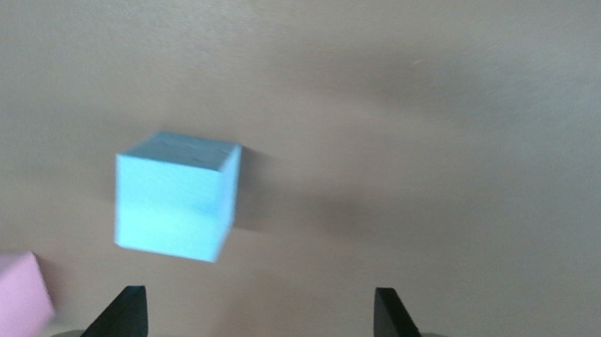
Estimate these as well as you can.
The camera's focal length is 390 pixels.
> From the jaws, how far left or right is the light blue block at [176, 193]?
It comes to 52 mm to the left.
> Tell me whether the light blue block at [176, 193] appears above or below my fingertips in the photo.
The light blue block at [176, 193] appears above the fingertips in the photo.
